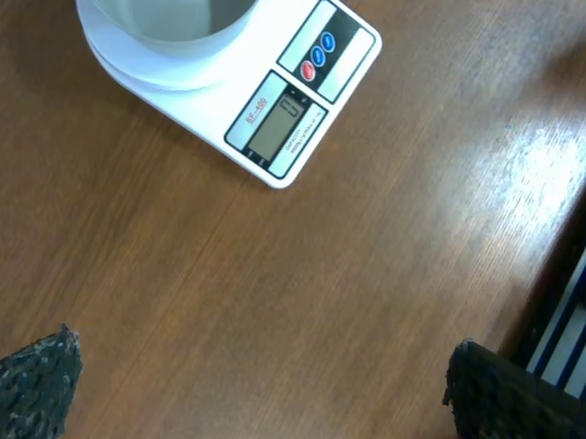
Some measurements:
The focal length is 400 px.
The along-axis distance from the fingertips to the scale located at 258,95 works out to 24.5 centimetres.
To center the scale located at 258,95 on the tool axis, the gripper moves 0.9 centimetres left and 2.4 centimetres up.
